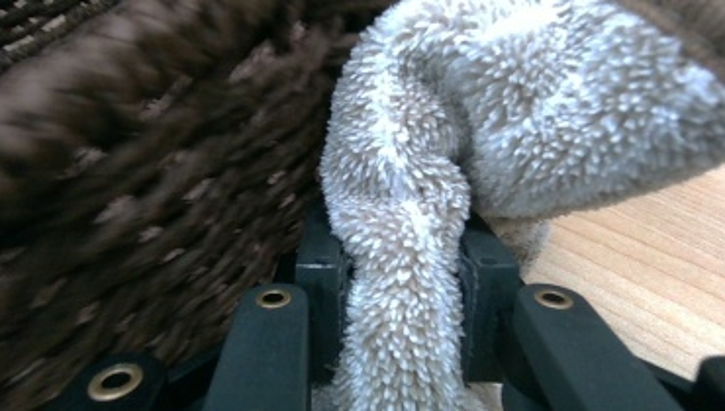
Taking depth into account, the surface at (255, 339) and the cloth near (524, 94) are 6.2 cm apart.
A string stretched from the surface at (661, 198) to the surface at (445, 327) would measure 13.7 cm.
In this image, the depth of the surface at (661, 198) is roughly 16.6 cm.
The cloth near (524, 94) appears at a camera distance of 7.8 cm.
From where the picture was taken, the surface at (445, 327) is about 7.6 cm away.
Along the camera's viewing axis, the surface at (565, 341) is 6.2 cm out.
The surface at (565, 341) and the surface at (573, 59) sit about 4.7 cm from each other.
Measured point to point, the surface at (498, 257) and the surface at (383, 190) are 2.4 cm apart.
